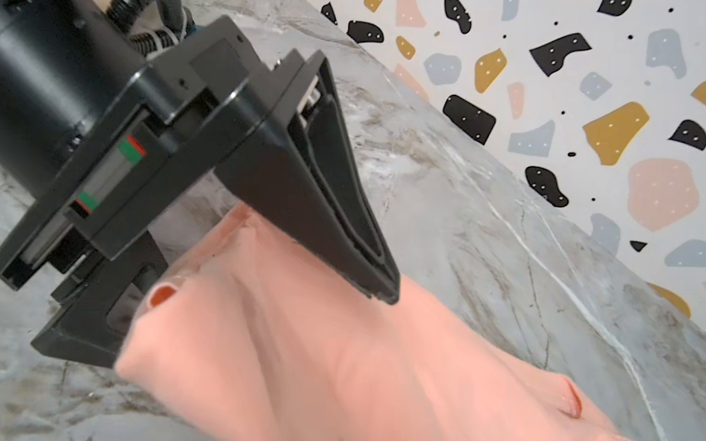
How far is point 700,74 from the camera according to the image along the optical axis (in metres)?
0.422

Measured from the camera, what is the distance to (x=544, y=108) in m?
0.483

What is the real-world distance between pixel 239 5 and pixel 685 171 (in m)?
0.425

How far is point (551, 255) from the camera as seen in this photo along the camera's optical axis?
1.396ft

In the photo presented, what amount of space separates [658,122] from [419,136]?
19.4 cm

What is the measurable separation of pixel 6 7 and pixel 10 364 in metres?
0.137

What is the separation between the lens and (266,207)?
119 millimetres

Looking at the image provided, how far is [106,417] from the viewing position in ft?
0.588

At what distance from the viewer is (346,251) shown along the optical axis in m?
0.137

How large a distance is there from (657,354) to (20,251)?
44.0cm

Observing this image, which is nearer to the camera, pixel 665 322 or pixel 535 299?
pixel 535 299

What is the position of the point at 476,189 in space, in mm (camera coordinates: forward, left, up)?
(438, -104, 25)

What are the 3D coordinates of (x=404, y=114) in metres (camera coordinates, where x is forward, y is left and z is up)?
(0.466, -0.045, 0.096)

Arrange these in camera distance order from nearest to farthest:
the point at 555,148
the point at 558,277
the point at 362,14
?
the point at 558,277
the point at 555,148
the point at 362,14

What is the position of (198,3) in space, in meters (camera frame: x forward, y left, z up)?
(0.423, 0.149, 0.195)

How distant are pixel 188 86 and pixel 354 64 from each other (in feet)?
1.304

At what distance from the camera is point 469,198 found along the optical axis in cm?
42.3

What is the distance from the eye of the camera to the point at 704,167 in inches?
17.46

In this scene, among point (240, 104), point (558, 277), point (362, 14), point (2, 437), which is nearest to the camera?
point (240, 104)

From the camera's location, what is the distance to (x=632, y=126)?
0.457 m

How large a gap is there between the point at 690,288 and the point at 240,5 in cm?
49.0

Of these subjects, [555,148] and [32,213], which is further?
[555,148]
